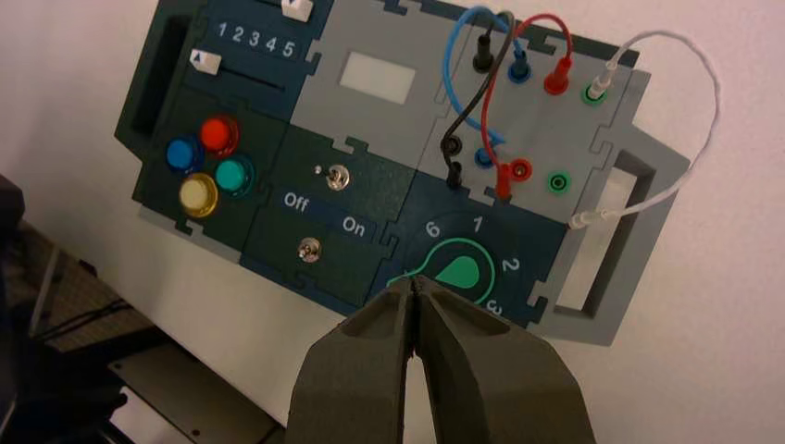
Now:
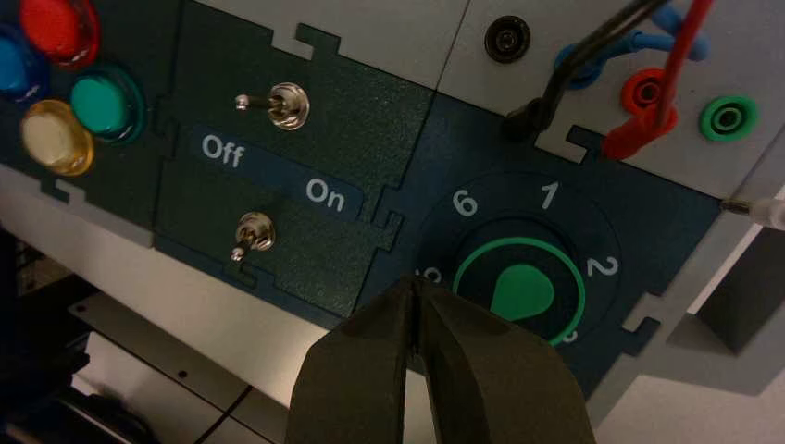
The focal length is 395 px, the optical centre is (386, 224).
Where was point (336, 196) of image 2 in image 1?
[360, 227]
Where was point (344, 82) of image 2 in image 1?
[369, 165]
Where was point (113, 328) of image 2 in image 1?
[142, 384]
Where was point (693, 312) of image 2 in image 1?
[580, 308]
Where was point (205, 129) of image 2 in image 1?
[287, 189]
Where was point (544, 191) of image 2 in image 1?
[475, 221]
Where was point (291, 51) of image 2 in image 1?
[341, 150]
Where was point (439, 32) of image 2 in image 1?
[418, 142]
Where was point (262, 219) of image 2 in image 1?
[314, 241]
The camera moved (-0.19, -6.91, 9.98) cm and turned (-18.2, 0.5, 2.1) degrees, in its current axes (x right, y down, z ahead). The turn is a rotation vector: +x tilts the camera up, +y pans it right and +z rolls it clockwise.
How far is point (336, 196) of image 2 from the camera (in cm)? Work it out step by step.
Match in image 1: (360, 227)
Lens distortion: small
Corrected for the turn = (360, 227) rotated by (18.2, -0.5, -2.1) degrees = (353, 99)
Disparity in y = 99 − 196 = -97 px
Pixels from centre = 99 − 224 = -125 px
Depth = (focal length × move down − pixels from centre × move ahead) ÷ disparity = (395 × (-6.91) − (-125) × 9.98) ÷ (-97) = (-2729.45 − (-1247.5)) ÷ (-97) = -1481.95 ÷ (-97) = 15.3 cm
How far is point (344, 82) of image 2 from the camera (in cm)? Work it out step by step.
Match in image 1: (369, 165)
Lens distortion: small
Corrected for the turn = (369, 165) rotated by (18.2, -0.5, -2.1) degrees = (359, 26)
Disparity in y = 26 − 82 = -56 px
Pixels from centre = 26 − 224 = -198 px
Depth = (focal length × move down − pixels from centre × move ahead) ÷ disparity = (395 × (-6.91) − (-198) × 9.98) ÷ (-56) = (-2729.45 − (-1976.04)) ÷ (-56) = -753.41 ÷ (-56) = 13.5 cm
